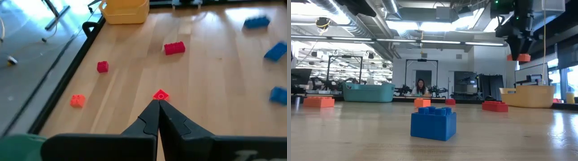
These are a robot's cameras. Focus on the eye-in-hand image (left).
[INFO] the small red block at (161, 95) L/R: Right.
